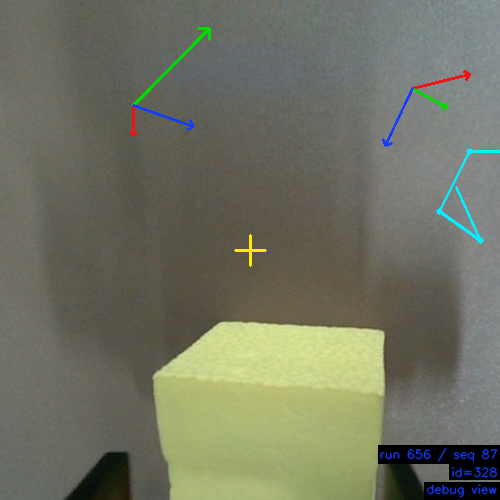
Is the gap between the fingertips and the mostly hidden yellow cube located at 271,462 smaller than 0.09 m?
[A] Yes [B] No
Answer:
A
